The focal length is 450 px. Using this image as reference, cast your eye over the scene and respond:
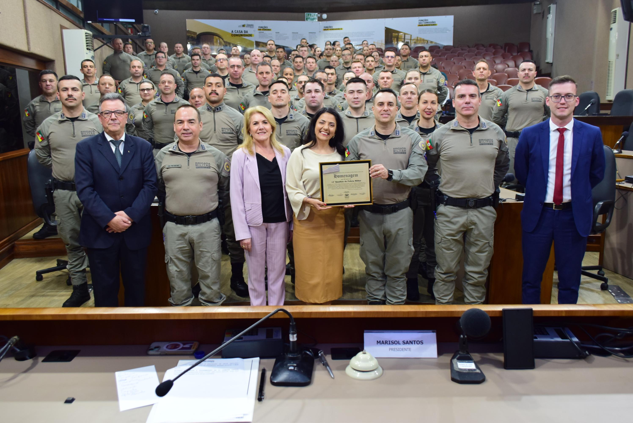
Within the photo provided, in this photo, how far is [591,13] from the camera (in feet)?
29.3

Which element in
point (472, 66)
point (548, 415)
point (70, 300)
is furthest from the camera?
point (472, 66)

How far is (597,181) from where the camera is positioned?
2.66 m

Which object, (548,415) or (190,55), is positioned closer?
(548,415)

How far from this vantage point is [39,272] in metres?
3.79

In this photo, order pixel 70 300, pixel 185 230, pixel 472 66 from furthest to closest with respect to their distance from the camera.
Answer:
pixel 472 66 → pixel 70 300 → pixel 185 230

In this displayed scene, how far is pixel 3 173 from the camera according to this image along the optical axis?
4.47 metres

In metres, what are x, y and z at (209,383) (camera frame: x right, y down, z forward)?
(-0.29, 0.47, 1.24)

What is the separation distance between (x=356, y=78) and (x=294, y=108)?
1209 millimetres

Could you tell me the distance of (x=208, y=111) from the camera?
3.68 meters

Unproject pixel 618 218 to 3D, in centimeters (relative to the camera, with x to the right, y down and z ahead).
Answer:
(251, 6, 376)

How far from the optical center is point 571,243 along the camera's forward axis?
2584mm

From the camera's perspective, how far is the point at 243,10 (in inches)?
504

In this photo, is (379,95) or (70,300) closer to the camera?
(379,95)

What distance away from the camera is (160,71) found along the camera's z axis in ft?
25.6

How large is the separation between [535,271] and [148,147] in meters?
2.40

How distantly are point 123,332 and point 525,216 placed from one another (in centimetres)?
226

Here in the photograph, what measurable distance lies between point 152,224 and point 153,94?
2160 millimetres

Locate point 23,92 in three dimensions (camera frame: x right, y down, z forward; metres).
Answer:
(-3.82, -1.55, 5.89)

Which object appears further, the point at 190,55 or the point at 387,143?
the point at 190,55

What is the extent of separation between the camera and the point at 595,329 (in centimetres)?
145

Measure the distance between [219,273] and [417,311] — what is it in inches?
68.8

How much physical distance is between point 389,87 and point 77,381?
3268 millimetres
